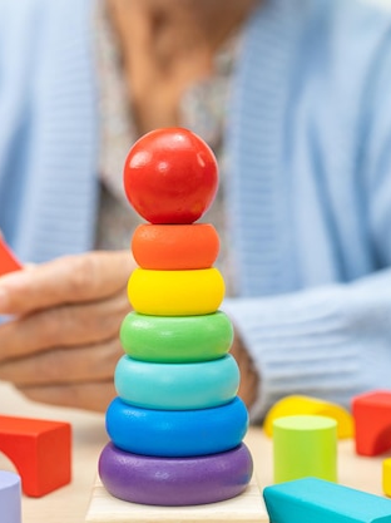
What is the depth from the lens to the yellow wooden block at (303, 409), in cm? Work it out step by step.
Opposite edges: (264, 420), (353, 423)
Actual span across the line of sight ≈ 7.0 cm
Apparent span = √((353 - 264)² + (423 - 420)²) = 89 px
Focal length ≈ 850 px
Distance = focal length × actual span / apparent span = 850 × 7.0 / 89 = 66.9 cm
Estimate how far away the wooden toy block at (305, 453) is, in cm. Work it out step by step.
Opposite edges: (304, 415), (304, 477)
Actual span across the line of sight ≈ 4.0 cm
Apparent span = 477 - 415 = 62 px
Distance = focal length × actual span / apparent span = 850 × 4.0 / 62 = 54.8 cm
